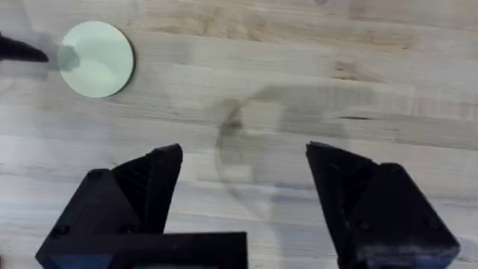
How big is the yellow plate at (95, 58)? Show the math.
Actual span ≈ 12.1 cm
Edges: (57, 59), (134, 59)
Span in the image = 134 - 57 = 77 px
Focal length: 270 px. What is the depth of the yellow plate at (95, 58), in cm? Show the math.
Depth = focal length * actual span / span in the image = 270 * 12.1 / 77 = 42.4 cm
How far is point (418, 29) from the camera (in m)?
0.415
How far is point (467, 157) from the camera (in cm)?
42.8
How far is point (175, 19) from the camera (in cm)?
41.8
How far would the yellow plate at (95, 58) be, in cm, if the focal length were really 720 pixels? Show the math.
Depth = focal length * actual span / span in the image = 720 * 12.1 / 77 = 113.1 cm
